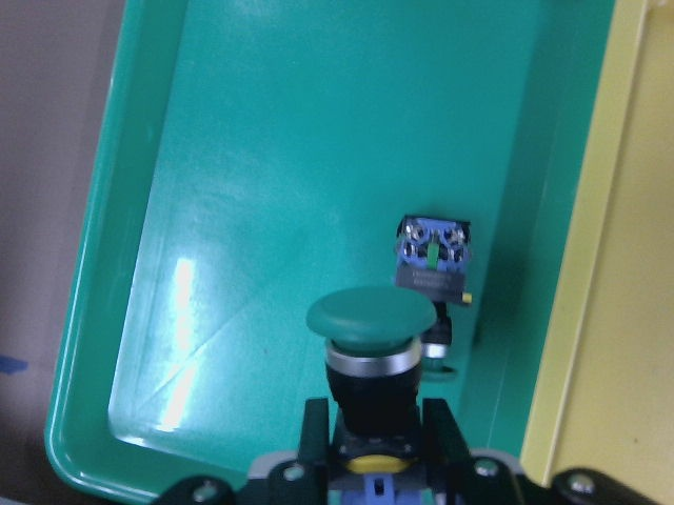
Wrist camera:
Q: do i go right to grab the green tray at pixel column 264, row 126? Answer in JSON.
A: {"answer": false}
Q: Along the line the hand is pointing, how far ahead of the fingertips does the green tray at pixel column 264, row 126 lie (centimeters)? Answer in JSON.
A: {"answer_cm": 12.3}
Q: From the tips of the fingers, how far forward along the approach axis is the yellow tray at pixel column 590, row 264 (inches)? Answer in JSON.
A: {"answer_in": 2.9}
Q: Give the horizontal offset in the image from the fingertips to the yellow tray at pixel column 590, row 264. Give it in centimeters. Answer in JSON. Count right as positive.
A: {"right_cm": 10.5}
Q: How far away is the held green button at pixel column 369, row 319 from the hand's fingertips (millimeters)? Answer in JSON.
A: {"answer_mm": 43}
